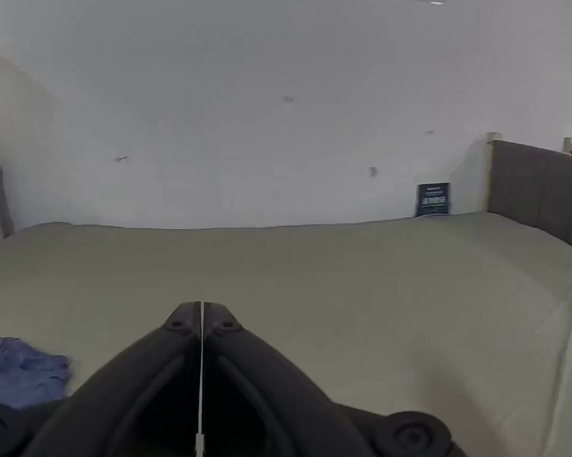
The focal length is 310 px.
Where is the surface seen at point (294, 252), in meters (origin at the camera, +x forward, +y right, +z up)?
(0.917, 0.026, -0.071)

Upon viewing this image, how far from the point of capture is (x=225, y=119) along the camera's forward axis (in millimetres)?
1029

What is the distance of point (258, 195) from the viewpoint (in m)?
1.148

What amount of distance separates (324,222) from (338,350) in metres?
0.740

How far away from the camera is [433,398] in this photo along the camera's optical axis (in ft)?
1.366

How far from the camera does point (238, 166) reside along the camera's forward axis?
1098 mm

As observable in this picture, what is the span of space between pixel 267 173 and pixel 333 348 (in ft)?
2.409

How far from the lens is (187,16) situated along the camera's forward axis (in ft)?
2.848

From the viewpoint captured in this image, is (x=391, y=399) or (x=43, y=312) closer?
(x=391, y=399)

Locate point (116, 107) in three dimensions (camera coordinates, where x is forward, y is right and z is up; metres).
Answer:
(0.945, -0.614, 0.439)

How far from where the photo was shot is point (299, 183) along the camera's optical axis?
45.48 inches

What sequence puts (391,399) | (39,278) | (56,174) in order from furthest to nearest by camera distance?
(56,174) > (39,278) > (391,399)

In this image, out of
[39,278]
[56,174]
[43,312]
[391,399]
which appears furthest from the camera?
[56,174]

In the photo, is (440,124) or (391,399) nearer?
(391,399)

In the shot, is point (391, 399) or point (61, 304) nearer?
point (391, 399)

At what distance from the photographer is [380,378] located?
0.467m

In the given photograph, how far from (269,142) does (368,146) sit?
383mm

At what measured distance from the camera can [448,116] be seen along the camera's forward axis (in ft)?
3.791

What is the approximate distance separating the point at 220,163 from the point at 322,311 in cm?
67.9

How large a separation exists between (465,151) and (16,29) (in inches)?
79.27

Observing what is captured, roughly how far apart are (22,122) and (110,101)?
1.457 feet

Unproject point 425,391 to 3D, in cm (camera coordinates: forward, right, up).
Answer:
(43.2, 23.4, -26.1)

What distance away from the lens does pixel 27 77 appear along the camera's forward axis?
0.819 metres
